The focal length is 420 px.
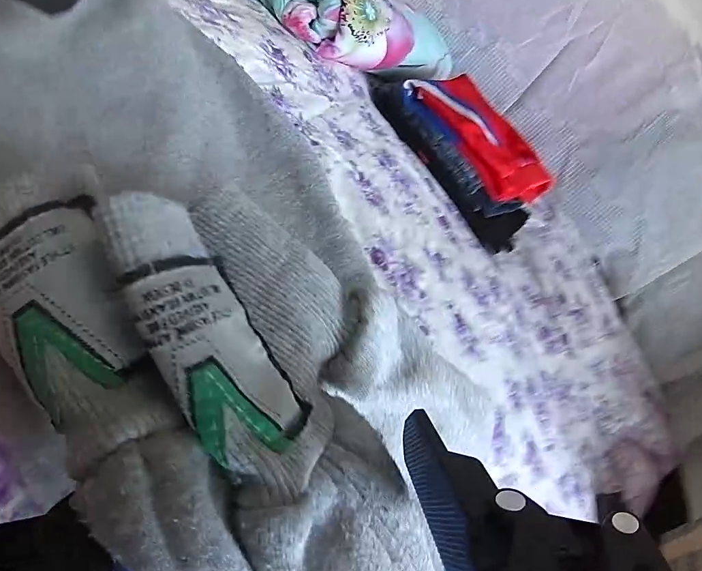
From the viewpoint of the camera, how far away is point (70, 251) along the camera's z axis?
0.083 m

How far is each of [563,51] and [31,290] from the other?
3.037ft

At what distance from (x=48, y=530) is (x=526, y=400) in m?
0.490

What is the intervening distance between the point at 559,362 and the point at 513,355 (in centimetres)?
20.3

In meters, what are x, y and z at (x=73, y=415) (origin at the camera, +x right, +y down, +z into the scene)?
(-0.060, 0.028, 0.074)

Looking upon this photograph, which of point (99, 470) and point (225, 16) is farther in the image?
point (225, 16)

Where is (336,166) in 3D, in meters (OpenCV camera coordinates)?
(-0.012, -0.111, 0.381)

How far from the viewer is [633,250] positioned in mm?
705

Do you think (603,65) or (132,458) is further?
(603,65)

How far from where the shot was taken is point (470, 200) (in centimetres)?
59.8

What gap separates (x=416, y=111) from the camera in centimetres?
57.4

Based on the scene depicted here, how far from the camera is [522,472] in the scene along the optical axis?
369 mm

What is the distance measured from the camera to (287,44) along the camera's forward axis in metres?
0.419

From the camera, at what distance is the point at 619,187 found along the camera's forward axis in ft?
2.263

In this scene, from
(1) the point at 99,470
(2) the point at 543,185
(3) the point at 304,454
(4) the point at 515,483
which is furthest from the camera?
(2) the point at 543,185

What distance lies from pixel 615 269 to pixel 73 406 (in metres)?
0.908

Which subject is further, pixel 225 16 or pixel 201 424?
pixel 225 16

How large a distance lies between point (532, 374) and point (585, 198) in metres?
0.422

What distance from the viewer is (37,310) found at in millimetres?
75

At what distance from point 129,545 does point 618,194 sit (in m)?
0.886

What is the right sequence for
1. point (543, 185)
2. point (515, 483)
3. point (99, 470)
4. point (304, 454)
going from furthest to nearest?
point (543, 185), point (515, 483), point (304, 454), point (99, 470)

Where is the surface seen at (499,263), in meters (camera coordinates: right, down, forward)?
(0.236, -0.036, 0.635)

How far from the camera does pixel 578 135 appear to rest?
715 mm
